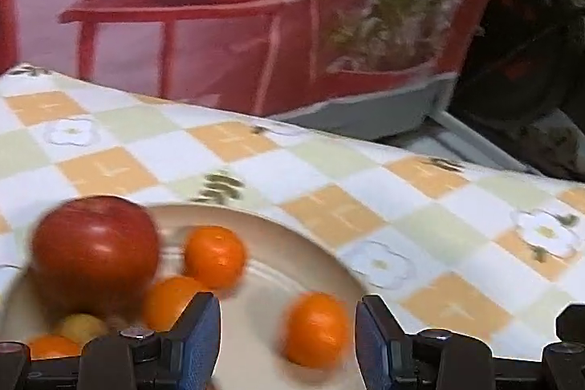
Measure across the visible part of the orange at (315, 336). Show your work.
Real size ≈ 3.9 cm
Opposite edges: (308, 369), (326, 293)
Size in the image = √((326 - 308)² + (369 - 293)²) = 78 px
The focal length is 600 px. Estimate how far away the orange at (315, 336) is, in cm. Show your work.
Depth = focal length × real size / size in the image = 600 × 3.9 / 78 = 30.0 cm
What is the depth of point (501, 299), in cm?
36.9
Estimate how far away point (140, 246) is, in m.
0.28
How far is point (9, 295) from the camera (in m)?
0.27
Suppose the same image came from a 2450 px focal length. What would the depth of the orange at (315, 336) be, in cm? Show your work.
Depth = focal length × real size / size in the image = 2450 × 3.9 / 78 = 122.5 cm
